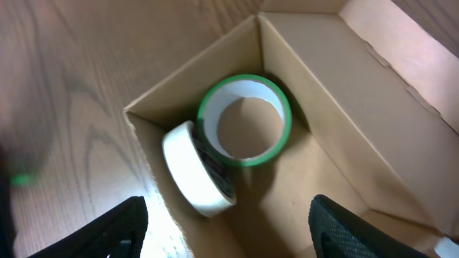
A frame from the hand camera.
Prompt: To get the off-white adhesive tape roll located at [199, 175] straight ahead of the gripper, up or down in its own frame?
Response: Down

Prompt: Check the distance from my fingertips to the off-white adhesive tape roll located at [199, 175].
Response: 3.3 inches

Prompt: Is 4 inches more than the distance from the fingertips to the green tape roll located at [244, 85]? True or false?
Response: False

